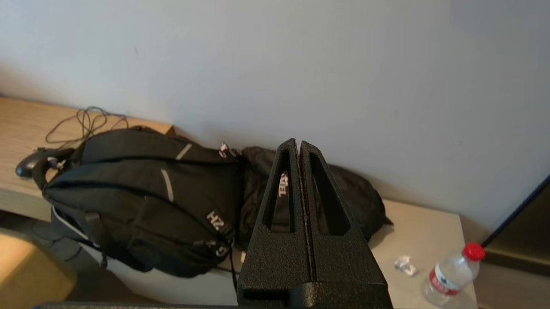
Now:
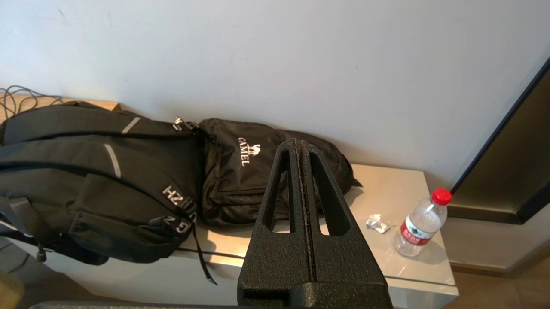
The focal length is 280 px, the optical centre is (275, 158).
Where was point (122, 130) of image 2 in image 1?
[176, 156]
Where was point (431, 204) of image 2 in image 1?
[463, 258]
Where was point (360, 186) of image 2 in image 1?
[391, 224]
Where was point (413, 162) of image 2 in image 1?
[449, 204]
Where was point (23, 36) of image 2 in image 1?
[104, 67]
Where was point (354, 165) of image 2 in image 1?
[386, 202]
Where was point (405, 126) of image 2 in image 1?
[443, 170]
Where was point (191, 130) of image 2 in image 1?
[235, 157]
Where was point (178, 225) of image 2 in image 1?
[218, 249]
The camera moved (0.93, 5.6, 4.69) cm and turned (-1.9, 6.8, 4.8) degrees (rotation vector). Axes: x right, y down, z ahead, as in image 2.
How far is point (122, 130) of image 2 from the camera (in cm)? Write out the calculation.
Same point in image 1: (176, 156)
Lens distortion: small
With the camera's turn undone = (176, 156) rotated by (1.9, -6.8, -4.8) degrees = (137, 157)
Disparity in y = 157 − 130 = 27 px
Pixels from centre = 157 − 158 = -1 px
Depth = (focal length × move down − pixels from centre × move ahead) / disparity = (280 × 5.6 − (-1) × 4.69) / 27 = (1568 − (-4.69)) / 27 = 1572.69 / 27 = 58.2 cm
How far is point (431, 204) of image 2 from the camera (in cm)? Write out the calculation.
Same point in image 1: (463, 258)
Lens distortion: small
With the camera's turn undone = (463, 258) rotated by (1.9, -6.8, -4.8) degrees = (423, 228)
Disparity in y = 228 − 204 = 24 px
Pixels from centre = 228 − 158 = 70 px
Depth = (focal length × move down − pixels from centre × move ahead) / disparity = (280 × 5.6 − 70 × 4.69) / 24 = (1568 − 328.3) / 24 = 1239.7 / 24 = 51.7 cm
